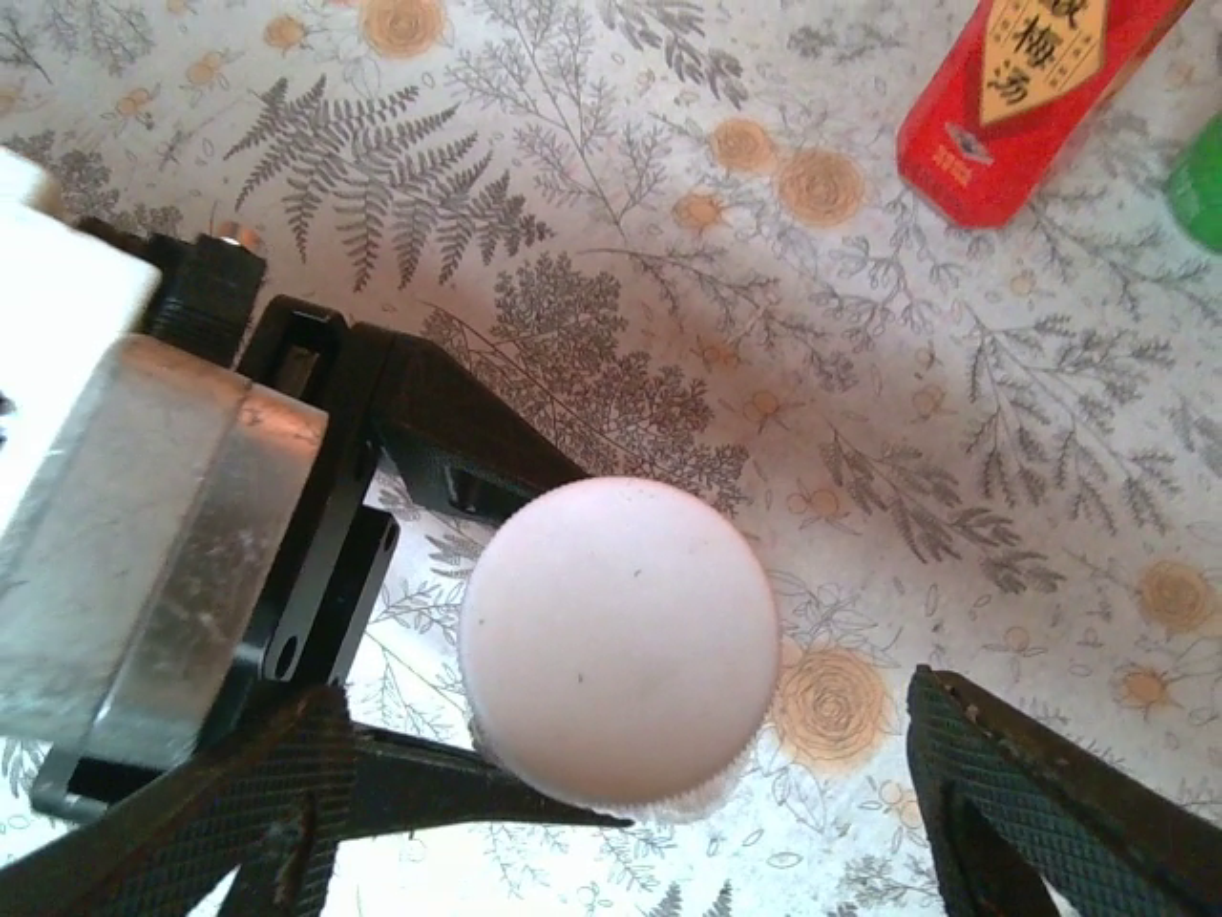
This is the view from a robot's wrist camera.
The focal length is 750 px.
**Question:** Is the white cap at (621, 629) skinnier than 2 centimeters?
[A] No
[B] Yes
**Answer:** [A]

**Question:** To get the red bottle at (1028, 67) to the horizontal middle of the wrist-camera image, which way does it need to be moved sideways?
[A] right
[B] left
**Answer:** [B]

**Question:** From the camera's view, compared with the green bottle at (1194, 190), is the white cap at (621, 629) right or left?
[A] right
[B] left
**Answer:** [B]

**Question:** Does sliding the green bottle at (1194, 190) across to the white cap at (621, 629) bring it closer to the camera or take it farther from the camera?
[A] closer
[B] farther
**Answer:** [A]

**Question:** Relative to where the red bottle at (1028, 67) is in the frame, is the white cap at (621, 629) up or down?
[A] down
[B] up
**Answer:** [A]

